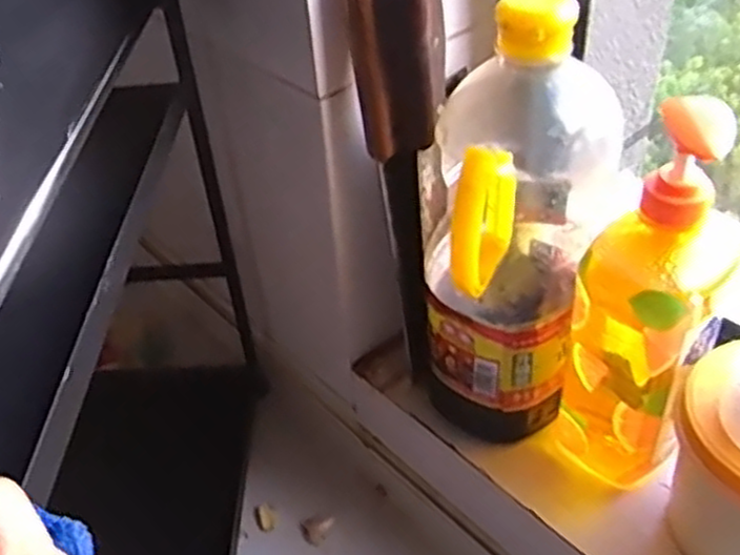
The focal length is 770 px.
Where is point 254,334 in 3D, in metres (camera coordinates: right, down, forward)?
(-0.110, 0.055, 0.730)

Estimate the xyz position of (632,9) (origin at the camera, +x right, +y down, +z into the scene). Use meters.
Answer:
(0.232, -0.237, 0.687)

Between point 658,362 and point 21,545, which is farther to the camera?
point 658,362

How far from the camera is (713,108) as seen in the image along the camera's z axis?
0.385 m

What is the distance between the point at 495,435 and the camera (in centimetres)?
56.7

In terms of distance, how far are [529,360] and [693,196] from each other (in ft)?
0.482

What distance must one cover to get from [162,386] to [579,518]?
38.3cm

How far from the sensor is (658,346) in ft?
1.431

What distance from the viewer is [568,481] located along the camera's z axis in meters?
0.540

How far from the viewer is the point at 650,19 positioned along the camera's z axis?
2.353ft

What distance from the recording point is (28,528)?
7.47 inches

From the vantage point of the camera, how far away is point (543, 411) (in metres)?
0.546

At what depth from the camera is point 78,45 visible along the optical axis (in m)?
0.405

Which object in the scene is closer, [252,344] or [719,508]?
[719,508]

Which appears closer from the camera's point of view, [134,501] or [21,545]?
[21,545]

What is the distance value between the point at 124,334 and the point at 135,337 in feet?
0.037

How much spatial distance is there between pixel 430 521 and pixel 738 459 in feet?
0.979

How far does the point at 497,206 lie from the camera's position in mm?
470

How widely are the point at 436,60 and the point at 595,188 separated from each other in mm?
177

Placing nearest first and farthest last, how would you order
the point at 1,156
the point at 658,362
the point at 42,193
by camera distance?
the point at 1,156 → the point at 42,193 → the point at 658,362

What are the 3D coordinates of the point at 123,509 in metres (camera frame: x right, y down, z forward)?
(-0.202, 0.190, 0.622)

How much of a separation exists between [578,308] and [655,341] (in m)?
0.048

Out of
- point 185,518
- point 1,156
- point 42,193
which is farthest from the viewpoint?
point 185,518
